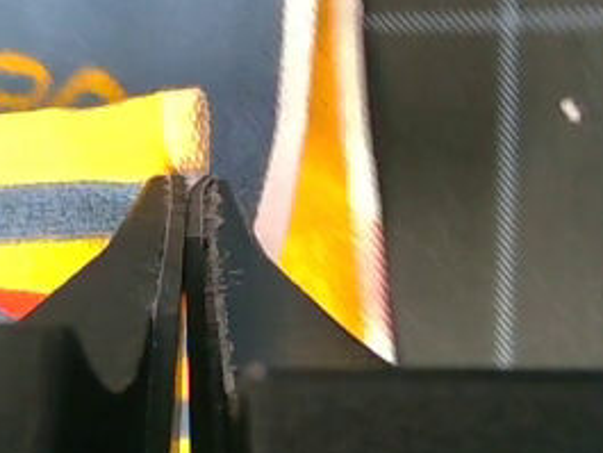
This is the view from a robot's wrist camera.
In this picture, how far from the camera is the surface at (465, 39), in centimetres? About 20.1cm.
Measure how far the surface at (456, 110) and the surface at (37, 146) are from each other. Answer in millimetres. About 95mm.
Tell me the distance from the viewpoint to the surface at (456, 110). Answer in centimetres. About 20.5cm.
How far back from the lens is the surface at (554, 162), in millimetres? About 200mm.
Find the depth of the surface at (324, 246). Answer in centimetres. About 21.4cm.
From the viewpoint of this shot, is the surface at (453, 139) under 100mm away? No.
